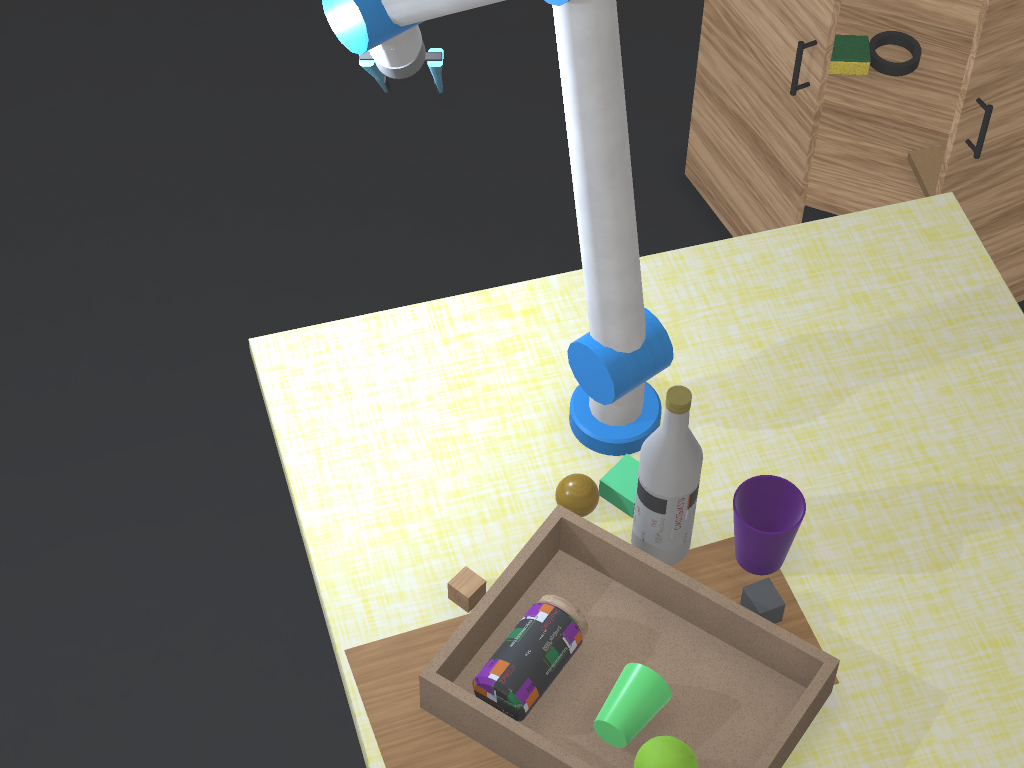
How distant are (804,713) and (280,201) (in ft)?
6.444

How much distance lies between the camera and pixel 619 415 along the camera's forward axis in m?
2.744

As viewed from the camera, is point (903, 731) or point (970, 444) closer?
point (903, 731)

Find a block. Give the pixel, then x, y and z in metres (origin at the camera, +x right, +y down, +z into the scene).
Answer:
(621, 485), at (0.141, 0.131, 2.703)

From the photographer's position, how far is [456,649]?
2503 mm

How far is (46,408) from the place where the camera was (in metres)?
3.759

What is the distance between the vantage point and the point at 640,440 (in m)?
2.757

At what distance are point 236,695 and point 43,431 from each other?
65.8cm

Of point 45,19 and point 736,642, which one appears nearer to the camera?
point 736,642

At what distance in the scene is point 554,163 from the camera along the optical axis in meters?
4.165

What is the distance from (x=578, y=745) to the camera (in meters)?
2.499

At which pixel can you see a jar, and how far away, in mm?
(531, 657), 2487 mm

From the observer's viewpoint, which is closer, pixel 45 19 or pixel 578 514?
pixel 578 514

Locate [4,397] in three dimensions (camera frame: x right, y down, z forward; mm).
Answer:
(-912, 24, 3773)

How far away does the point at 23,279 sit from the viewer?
3950 millimetres

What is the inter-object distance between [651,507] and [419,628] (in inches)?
12.76

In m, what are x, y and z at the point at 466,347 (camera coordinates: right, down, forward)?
(-0.063, -0.050, 2.886)

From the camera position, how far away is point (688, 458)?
2.512 meters

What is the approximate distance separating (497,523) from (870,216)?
771mm
